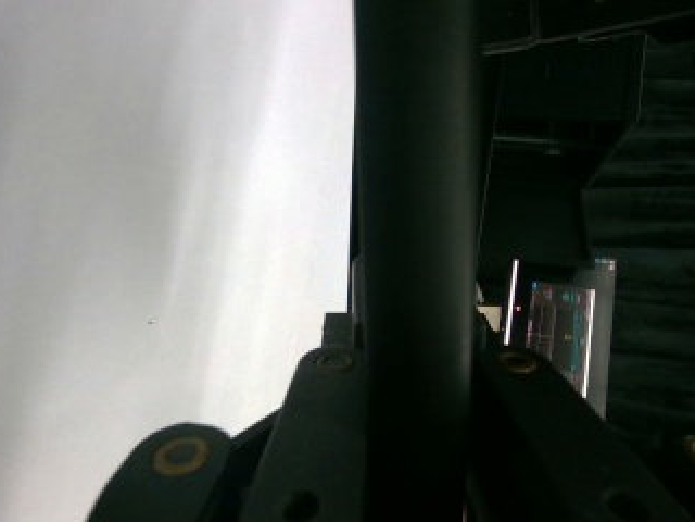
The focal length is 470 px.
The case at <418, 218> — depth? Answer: 50 millimetres
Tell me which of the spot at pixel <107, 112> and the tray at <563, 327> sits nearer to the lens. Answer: the spot at pixel <107, 112>
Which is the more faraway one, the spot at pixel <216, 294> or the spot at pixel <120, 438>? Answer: the spot at pixel <216, 294>
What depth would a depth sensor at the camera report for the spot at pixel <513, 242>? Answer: 1743 millimetres
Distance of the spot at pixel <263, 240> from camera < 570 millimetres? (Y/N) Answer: Y
